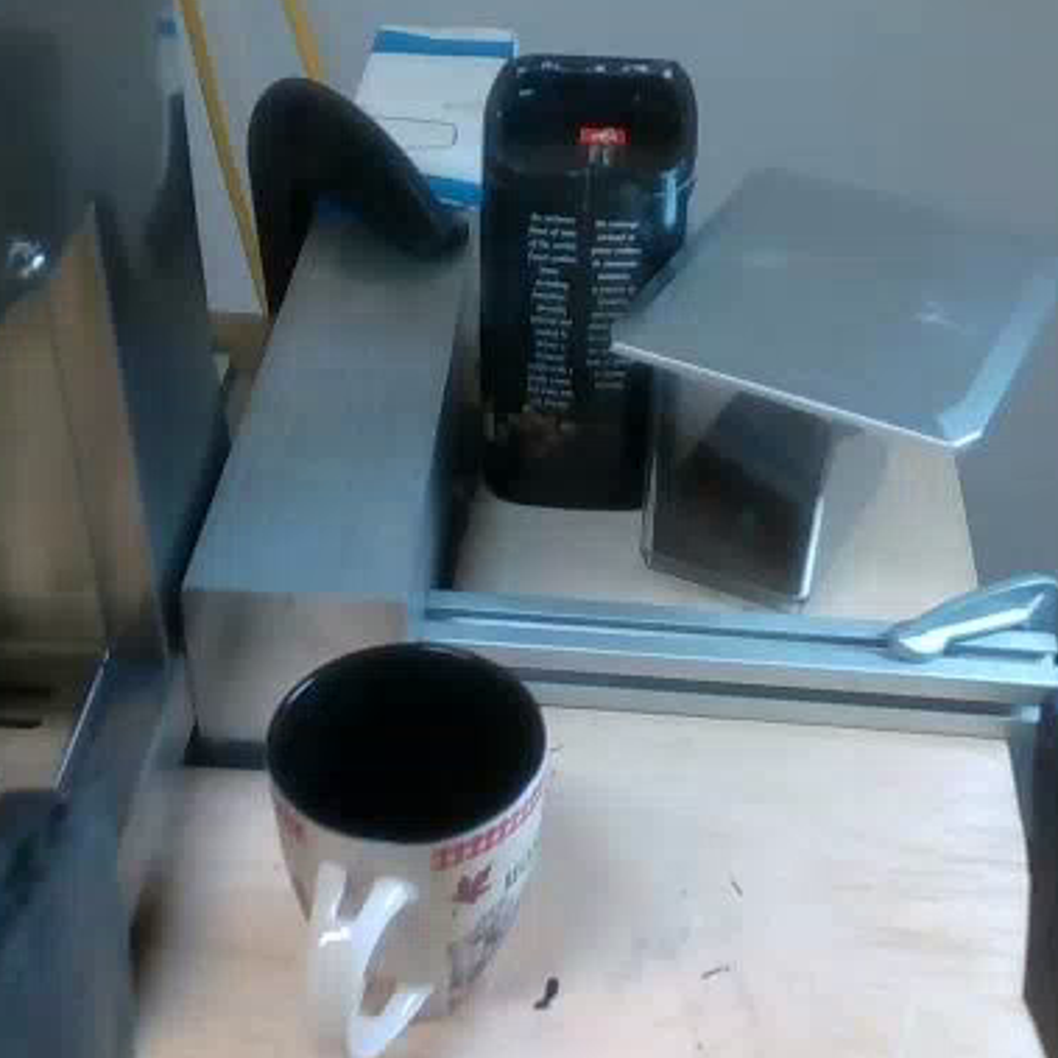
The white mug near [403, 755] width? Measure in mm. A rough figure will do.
73
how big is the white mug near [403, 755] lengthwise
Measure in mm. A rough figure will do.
113
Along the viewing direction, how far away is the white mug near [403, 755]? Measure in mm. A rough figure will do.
545
